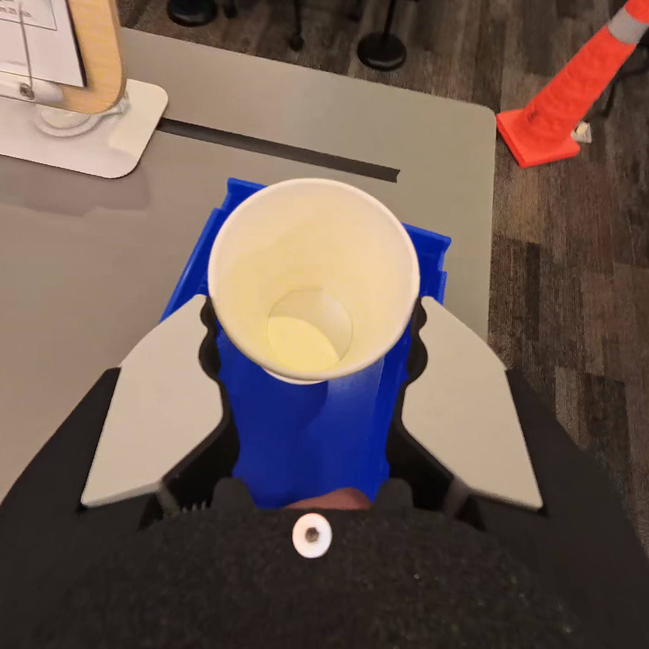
Checking the spot at pixel (390, 91) against the spot at pixel (346, 196), the farther from the camera turns out to be the spot at pixel (390, 91).
Relative to the camera, the spot at pixel (172, 447) sits at a depth of 0.066 m.
Comparing how far the spot at pixel (53, 126) and the spot at pixel (351, 396) are from the camera, the nearer is the spot at pixel (351, 396).
